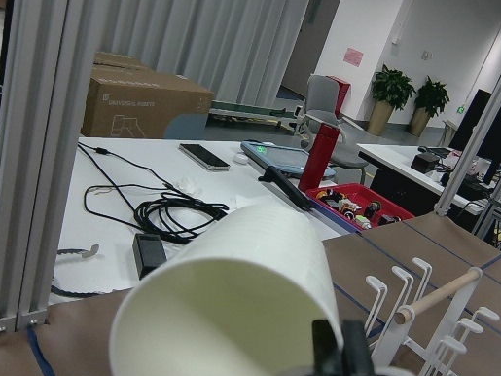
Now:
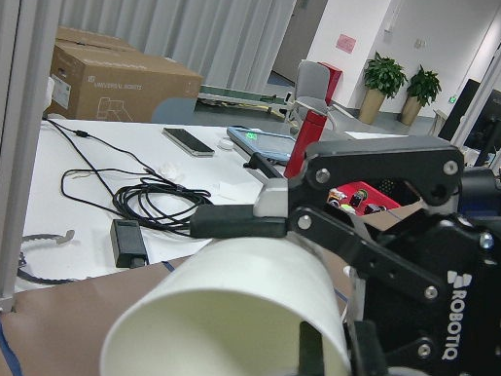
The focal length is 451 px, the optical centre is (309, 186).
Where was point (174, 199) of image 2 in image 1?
[193, 213]
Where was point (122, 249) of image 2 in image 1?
[145, 263]
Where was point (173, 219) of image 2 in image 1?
[193, 233]
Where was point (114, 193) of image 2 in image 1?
[135, 208]
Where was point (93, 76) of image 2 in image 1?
[108, 94]
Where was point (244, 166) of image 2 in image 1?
[259, 179]
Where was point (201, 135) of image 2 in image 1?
[216, 150]
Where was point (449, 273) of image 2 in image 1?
moved
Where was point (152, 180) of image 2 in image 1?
[171, 195]
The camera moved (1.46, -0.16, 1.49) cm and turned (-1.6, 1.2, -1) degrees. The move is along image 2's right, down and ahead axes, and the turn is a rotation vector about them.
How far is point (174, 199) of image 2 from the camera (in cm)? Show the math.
Match in image 1: (193, 213)
Lens distortion: small
Without the rotation = (193, 213) rotated by (1.6, -1.2, 1) degrees = (183, 198)
Parallax in x = 183 - 174 = 9 px, too small to triangulate
Estimated depth ≈ 101.2 cm
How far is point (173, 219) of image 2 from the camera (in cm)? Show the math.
Match in image 1: (193, 233)
Lens distortion: small
Without the rotation = (193, 233) rotated by (1.6, -1.2, 1) degrees = (182, 218)
Parallax in x = 182 - 173 = 9 px, too small to triangulate
Estimated depth ≈ 92.2 cm
